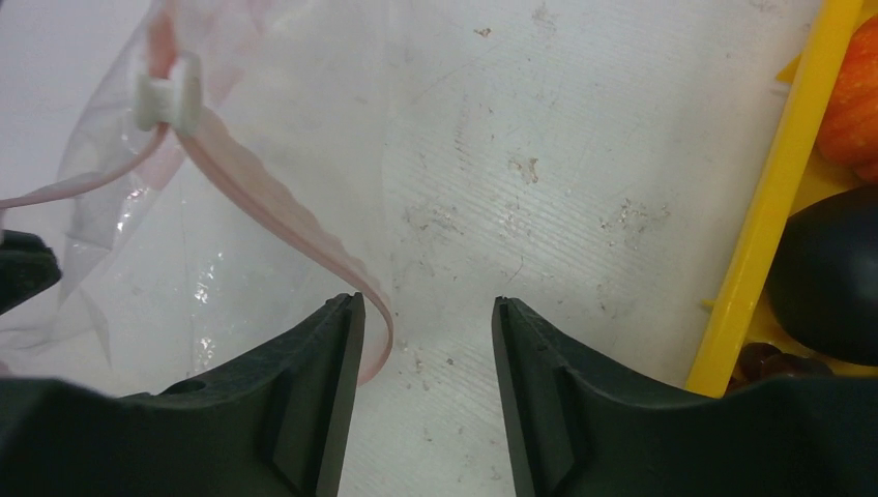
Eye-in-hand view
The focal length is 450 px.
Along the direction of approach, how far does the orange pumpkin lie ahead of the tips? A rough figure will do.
Estimated 91 mm.
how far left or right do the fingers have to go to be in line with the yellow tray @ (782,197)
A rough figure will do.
Estimate: 147 mm right.
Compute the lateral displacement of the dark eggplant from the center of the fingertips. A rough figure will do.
159 mm right.
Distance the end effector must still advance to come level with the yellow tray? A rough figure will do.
52 mm from the fingertips.
